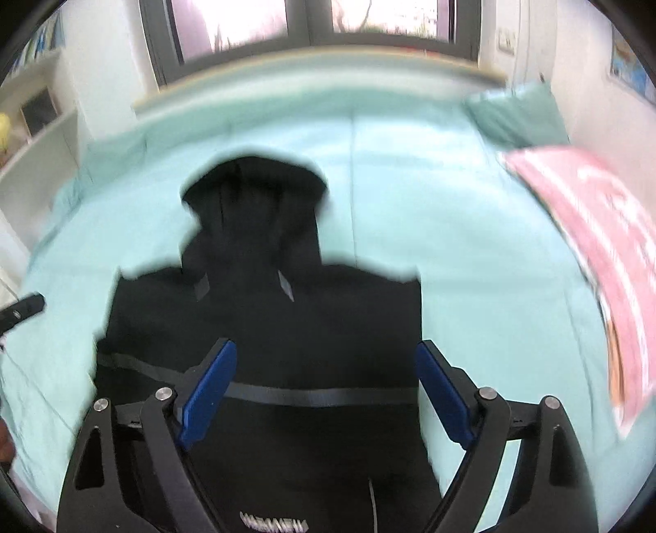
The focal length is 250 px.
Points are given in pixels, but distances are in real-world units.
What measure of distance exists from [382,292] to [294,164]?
9.82 inches

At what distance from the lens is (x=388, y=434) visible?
0.694ft

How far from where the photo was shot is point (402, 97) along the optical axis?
0.580 m

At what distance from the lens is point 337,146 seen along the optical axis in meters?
0.516

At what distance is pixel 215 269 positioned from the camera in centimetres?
35.8

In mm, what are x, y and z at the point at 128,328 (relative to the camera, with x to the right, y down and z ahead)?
(-307, 83, 294)

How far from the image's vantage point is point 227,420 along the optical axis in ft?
0.741

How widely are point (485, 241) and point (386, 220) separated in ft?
0.544

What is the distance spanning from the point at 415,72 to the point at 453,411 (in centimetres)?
83.5

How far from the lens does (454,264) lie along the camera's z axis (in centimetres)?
32.5

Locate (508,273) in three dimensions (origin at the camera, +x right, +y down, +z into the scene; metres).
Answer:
(0.270, -0.002, 0.301)

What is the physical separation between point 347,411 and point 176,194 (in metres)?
0.546

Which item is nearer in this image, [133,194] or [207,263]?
[207,263]

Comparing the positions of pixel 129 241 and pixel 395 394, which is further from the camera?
pixel 129 241

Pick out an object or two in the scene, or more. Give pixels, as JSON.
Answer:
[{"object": "teal pillow", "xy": [517, 115]}]

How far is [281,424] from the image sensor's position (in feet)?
0.736

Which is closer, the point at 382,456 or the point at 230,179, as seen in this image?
the point at 382,456

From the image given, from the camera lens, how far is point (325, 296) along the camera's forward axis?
1.071 feet
